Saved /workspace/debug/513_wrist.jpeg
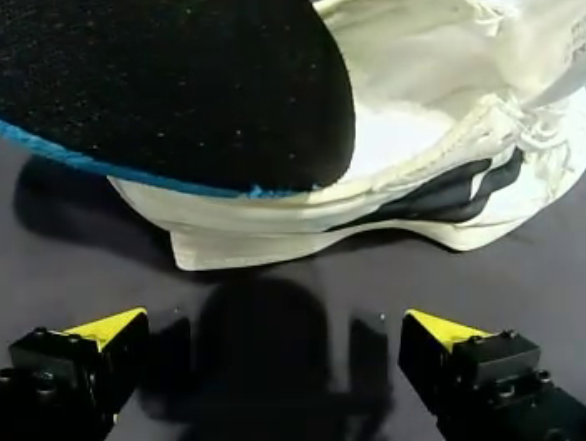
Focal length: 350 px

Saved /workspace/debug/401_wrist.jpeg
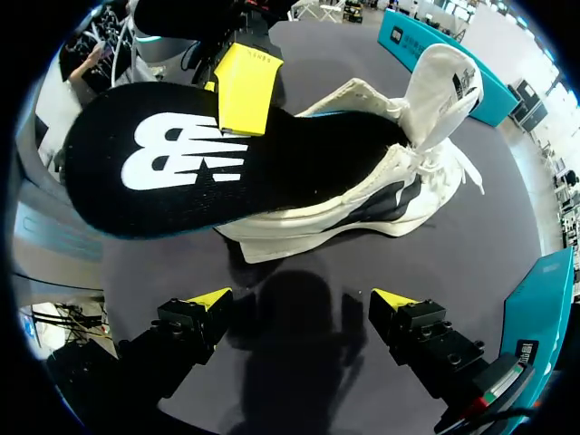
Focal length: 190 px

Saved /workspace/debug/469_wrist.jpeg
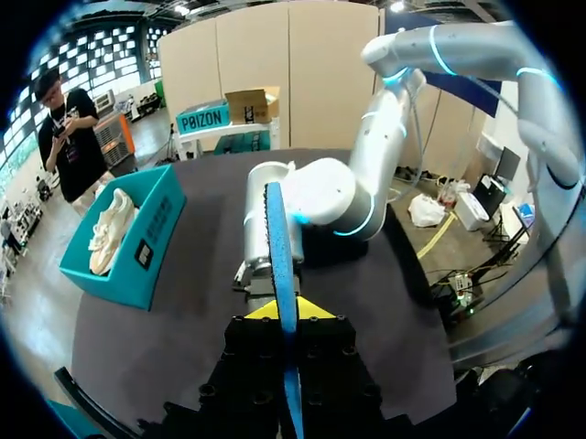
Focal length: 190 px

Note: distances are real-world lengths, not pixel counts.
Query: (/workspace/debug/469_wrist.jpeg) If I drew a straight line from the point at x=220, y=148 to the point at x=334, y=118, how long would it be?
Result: About 115.8 centimeters, straight-line.
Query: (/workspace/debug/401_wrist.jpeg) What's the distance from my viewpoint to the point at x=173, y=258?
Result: The camera is 17.6 centimeters from the point at x=173, y=258.
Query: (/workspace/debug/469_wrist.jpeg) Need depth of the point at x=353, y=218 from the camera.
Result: The point at x=353, y=218 sits about 27.6 centimeters away.
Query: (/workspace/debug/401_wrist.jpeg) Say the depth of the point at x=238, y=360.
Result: I'd say 15.0 centimeters.
